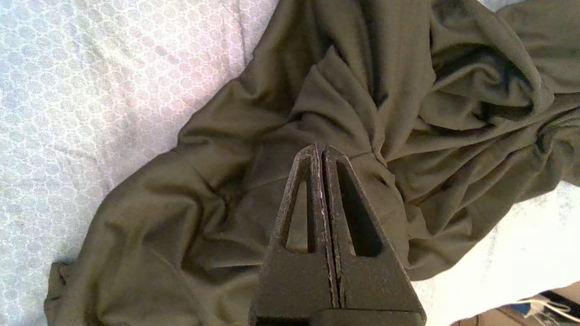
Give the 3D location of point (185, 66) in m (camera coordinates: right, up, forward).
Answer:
(-0.063, 0.059, 0.194)

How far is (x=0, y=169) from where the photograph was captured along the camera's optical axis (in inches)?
6.62

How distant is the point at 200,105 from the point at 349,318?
0.551ft

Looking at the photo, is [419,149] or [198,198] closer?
[198,198]

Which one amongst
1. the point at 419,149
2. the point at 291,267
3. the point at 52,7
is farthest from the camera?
the point at 419,149

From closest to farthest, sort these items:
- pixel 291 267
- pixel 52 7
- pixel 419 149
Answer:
pixel 291 267 < pixel 52 7 < pixel 419 149

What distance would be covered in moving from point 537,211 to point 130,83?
1.369ft

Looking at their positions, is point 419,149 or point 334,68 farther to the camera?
point 419,149

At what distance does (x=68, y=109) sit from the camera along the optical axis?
6.91 inches

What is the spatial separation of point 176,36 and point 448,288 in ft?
1.106

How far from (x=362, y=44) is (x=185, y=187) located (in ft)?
0.417

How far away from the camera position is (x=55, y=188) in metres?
0.180

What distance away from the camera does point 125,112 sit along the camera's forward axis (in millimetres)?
188

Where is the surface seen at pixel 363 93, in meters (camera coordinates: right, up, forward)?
(0.039, 0.037, 0.168)

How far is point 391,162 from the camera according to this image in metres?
0.254

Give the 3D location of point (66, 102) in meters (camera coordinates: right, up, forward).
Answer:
(-0.121, 0.033, 0.175)

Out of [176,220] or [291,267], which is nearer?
[291,267]

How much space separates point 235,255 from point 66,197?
10.4 cm

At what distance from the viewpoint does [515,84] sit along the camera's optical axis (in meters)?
0.184

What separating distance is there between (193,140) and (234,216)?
0.052 m

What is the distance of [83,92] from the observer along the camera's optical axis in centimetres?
17.7

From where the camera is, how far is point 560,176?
31.4 centimetres

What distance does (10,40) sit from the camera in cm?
16.0
